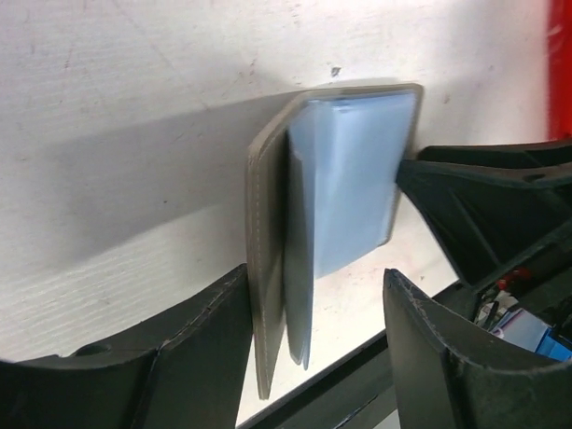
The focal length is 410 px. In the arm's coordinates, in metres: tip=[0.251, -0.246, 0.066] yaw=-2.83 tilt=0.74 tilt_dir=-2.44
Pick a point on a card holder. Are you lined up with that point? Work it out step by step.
Card holder: pixel (349, 186)
Where the gripper would land, going straight down: (278, 240)
Gap right in the picture ~ 0.054 m
Gap up in the picture ~ -0.002 m
Picture right, in the arm's axes = (cos(yaw), sin(yaw)) = (cos(-2.83), sin(-2.83)) = (-0.952, -0.307)
Picture up, in the arm's axes = (-sin(yaw), cos(yaw)) = (0.307, -0.952)
Move = gap right * picture right + gap up * picture up = 0.054 * (-0.952, -0.307) + (-0.002) * (0.307, -0.952) = (-0.052, -0.015) m
New position = tip + move = (0.251, -0.246) + (-0.052, -0.015) = (0.199, -0.261) m
Length of the move = sqrt((-0.052)**2 + (-0.015)**2) = 0.054 m
Lined up (within 0.02 m)? 0.054 >= 0.02, so no
